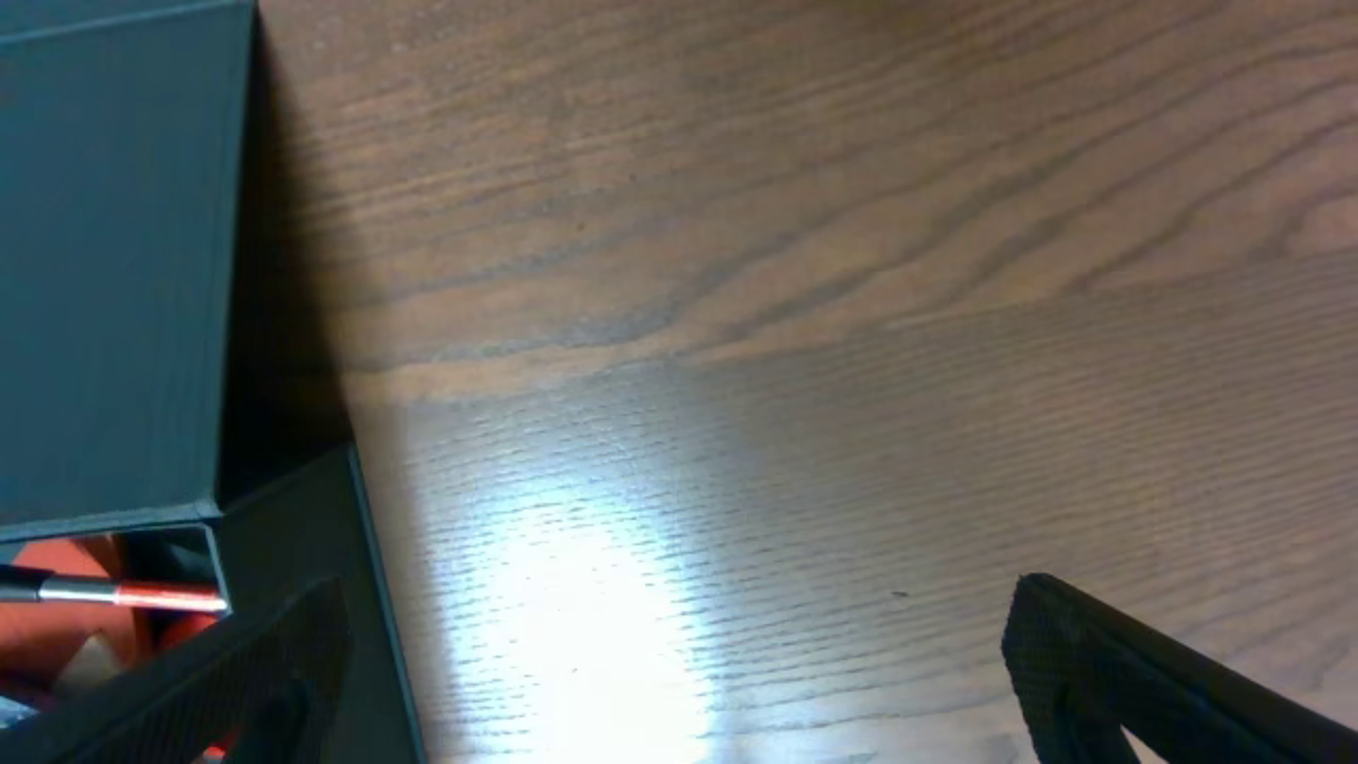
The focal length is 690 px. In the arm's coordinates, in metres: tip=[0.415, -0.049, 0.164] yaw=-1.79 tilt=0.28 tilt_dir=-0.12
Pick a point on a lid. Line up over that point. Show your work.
Lid: pixel (119, 66)
Going straight down, the gripper lands at: (687, 400)
Offset right in the picture ≈ -0.204 m
Offset up in the picture ≈ 0.121 m
Picture right, in the arm's axes = (cos(yaw), sin(yaw)) = (cos(-1.79), sin(-1.79)) = (-0.217, -0.976)
Picture up, in the arm's axes = (-sin(yaw), cos(yaw)) = (0.976, -0.217)
Move = offset right · picture right + offset up · picture up = -0.204 · (-0.217, -0.976) + 0.121 · (0.976, -0.217) = (0.162, 0.173) m
New position = tip + move = (0.415, -0.049) + (0.162, 0.173) = (0.577, 0.124) m
Length of the move = √(0.162² + 0.173²) = 0.237 m
Lined up already (within 0.02 m)? 0.237 ≥ 0.02, so no
